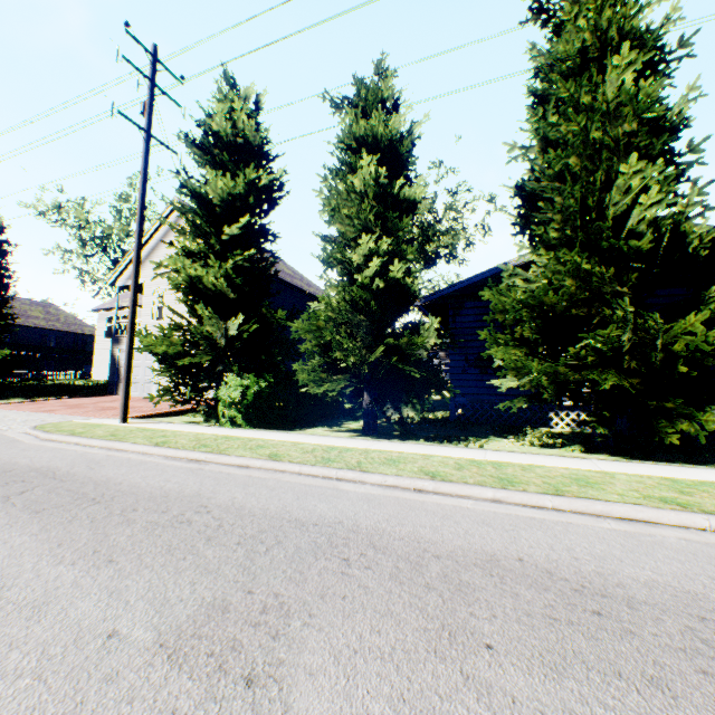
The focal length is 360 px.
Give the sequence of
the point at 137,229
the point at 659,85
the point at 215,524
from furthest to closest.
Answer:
the point at 137,229 > the point at 659,85 > the point at 215,524

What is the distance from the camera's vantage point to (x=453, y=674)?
1602 mm

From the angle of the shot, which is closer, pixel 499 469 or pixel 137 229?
pixel 499 469

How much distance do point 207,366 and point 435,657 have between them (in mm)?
11546

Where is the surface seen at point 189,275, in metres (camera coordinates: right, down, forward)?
(-5.16, -2.52, 10.96)

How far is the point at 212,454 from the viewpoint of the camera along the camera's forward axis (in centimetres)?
606

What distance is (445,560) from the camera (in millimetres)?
2697

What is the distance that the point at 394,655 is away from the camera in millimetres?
1706

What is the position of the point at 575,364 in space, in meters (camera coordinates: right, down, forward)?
(4.94, 0.16, 8.08)

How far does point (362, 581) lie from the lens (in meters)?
2.36

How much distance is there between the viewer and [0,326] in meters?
19.9

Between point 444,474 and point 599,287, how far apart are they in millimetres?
5224

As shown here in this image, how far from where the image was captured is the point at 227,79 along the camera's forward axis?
12.6 meters

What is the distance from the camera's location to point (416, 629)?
1.90 m

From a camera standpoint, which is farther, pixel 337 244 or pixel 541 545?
pixel 337 244

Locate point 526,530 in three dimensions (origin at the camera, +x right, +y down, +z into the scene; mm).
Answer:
(1590, 1621, 3357)

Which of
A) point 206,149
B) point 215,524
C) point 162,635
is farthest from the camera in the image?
point 206,149

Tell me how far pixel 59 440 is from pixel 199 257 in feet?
21.8

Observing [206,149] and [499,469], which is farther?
[206,149]

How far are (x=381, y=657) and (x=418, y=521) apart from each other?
1891 millimetres

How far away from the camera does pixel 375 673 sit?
160 cm

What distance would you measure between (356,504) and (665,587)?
8.55ft

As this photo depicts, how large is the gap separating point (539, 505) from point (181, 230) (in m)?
13.0
